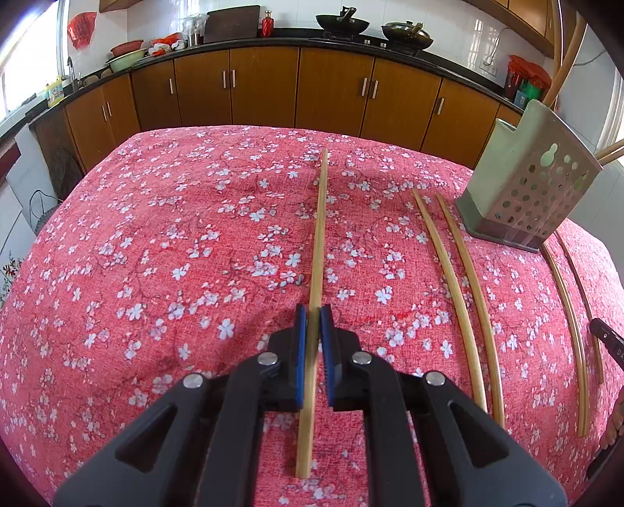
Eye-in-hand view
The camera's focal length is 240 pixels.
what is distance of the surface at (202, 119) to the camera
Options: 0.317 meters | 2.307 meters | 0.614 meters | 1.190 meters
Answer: 1.190 meters
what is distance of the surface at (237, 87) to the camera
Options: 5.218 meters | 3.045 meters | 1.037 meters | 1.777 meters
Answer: 1.037 meters
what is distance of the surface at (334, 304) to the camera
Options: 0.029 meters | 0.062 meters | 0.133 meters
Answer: 0.133 meters
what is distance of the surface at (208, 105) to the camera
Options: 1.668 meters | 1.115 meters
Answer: 1.115 meters
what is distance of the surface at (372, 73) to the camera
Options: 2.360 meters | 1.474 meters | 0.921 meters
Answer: 0.921 meters
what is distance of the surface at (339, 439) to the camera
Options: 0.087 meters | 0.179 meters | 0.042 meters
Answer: 0.087 meters
